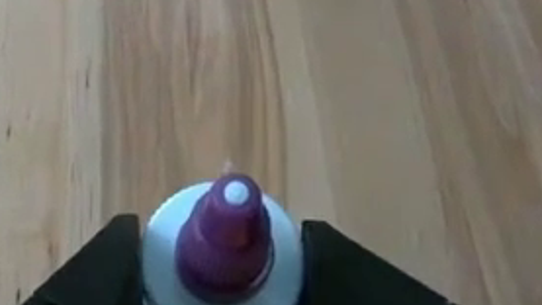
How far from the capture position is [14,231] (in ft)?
0.63

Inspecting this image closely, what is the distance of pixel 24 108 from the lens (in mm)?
212

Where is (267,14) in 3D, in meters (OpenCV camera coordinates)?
(-0.002, -0.053, 0.246)

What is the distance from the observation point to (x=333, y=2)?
0.25 metres

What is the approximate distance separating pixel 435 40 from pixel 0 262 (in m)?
0.18

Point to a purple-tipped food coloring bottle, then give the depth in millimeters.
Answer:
(222, 300), 92 millimeters

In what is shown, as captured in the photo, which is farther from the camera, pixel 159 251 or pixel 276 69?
pixel 276 69

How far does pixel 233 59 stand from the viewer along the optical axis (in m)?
0.23

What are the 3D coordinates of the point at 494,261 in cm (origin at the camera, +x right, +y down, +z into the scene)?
(7.0, 3.5, 21.4)

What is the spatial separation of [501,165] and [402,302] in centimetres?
16.4

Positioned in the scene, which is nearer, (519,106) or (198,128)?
(198,128)

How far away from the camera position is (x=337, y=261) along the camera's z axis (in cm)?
9.2

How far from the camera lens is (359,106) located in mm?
233

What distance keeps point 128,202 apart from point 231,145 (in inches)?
1.60

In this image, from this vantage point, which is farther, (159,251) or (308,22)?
(308,22)

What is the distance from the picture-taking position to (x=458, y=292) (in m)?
0.21

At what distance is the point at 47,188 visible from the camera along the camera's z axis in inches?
7.88

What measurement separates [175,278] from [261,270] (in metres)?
0.01
